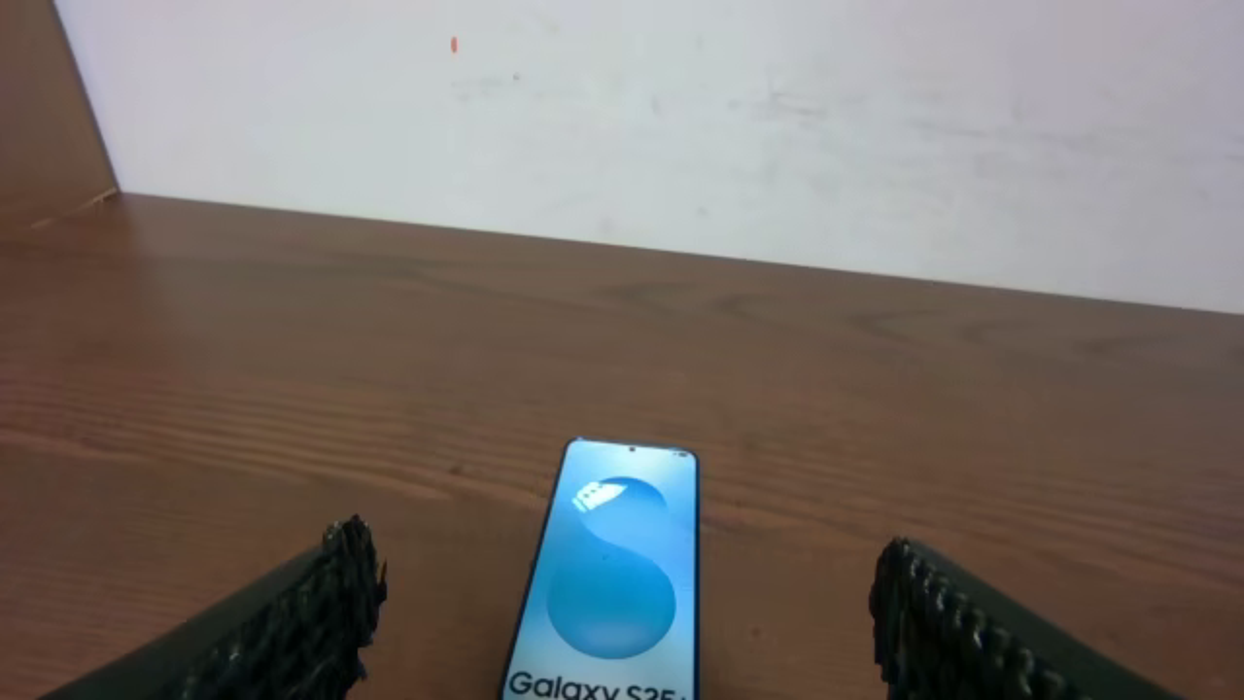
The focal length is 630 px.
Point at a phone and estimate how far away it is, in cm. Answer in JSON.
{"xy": [607, 632], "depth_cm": 25.7}
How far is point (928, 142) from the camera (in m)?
0.547
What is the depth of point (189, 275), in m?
0.495
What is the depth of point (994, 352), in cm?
50.0
